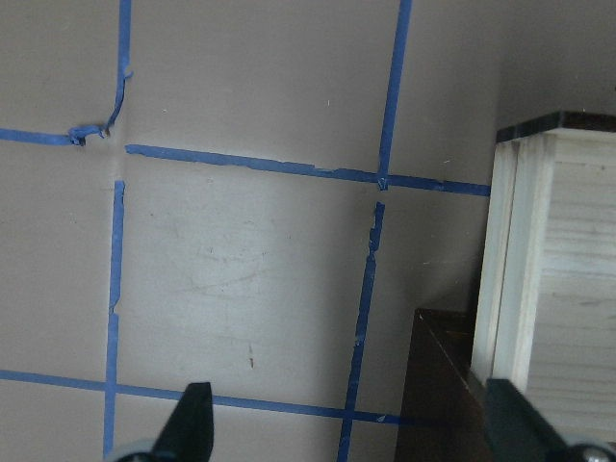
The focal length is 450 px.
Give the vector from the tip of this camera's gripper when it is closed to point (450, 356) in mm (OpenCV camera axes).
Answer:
(90, 33, 165)

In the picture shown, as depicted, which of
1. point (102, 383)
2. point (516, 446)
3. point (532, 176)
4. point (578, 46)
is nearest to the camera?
point (516, 446)

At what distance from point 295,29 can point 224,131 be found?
108 mm

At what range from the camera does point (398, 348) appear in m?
0.44

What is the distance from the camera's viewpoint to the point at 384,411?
44.9 centimetres

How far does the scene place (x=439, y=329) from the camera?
0.38 meters

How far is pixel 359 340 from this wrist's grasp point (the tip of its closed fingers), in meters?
0.28

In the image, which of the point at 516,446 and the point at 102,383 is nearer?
the point at 516,446

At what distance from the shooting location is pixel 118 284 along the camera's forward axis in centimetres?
43.0

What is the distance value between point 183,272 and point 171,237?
0.04 metres

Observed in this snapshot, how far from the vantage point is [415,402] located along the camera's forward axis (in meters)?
0.40

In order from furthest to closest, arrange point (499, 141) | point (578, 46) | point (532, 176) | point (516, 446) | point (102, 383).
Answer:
point (102, 383), point (578, 46), point (499, 141), point (532, 176), point (516, 446)

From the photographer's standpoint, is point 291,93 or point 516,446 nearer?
point 516,446

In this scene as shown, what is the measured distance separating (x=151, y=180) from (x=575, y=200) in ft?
1.13

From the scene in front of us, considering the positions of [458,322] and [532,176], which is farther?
[458,322]

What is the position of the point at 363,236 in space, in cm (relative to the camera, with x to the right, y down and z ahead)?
(5.0, 0.3, 41.9)

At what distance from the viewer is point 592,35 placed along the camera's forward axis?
38.5 centimetres

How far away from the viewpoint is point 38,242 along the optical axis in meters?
0.42

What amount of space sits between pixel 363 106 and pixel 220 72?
130mm

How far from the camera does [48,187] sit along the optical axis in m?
0.41

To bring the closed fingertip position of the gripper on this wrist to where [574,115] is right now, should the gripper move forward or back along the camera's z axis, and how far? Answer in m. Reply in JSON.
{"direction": "forward", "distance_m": 0.064}

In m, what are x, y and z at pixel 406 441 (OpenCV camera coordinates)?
(0.090, 0.195, 0.418)

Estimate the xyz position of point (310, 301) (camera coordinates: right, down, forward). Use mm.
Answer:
(0, 67, 431)

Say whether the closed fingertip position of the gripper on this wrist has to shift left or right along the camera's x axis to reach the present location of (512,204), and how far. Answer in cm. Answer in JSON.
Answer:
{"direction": "right", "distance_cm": 11.2}

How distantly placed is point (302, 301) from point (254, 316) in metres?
0.05

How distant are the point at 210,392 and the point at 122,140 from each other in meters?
0.33

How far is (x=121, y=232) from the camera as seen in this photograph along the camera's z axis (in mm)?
421
